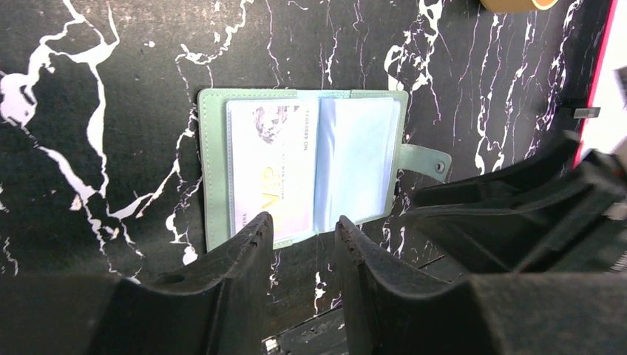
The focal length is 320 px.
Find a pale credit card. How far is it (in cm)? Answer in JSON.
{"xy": [273, 125], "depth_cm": 18.8}
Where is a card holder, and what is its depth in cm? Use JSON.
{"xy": [362, 153], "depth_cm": 22.9}
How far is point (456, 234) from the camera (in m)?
0.227
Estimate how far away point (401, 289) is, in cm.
6.2
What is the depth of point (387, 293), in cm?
6.4
